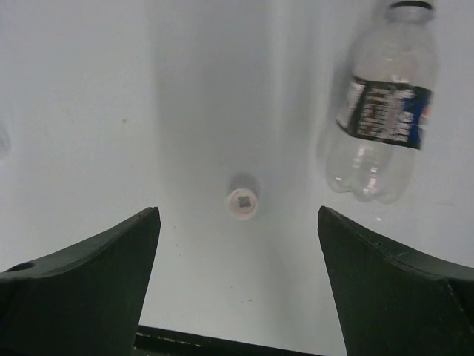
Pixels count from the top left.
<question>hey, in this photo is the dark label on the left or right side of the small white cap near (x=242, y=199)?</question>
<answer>Right</answer>
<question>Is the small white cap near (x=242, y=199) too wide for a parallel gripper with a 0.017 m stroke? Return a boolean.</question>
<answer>True</answer>
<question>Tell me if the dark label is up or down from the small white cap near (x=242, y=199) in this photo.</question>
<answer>Up</answer>
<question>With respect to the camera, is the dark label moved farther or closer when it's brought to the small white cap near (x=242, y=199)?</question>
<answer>Farther</answer>
